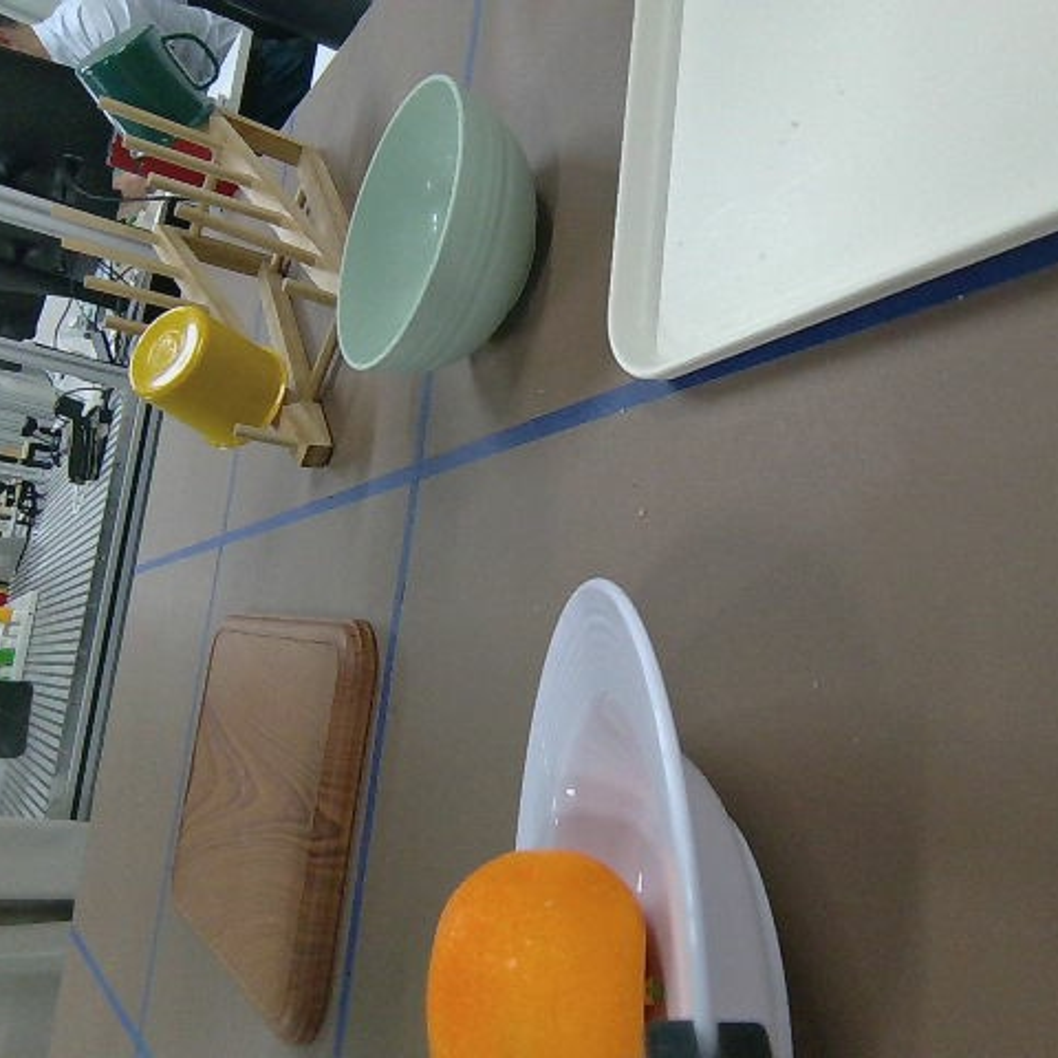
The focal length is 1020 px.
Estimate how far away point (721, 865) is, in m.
0.22
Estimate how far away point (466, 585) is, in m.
0.46
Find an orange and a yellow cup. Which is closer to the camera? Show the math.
Orange: pixel (538, 942), depth ≈ 25.2 cm
Yellow cup: pixel (197, 369), depth ≈ 61.8 cm
Depths: 25.2 < 61.8
Answer: orange
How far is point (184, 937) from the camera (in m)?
0.73
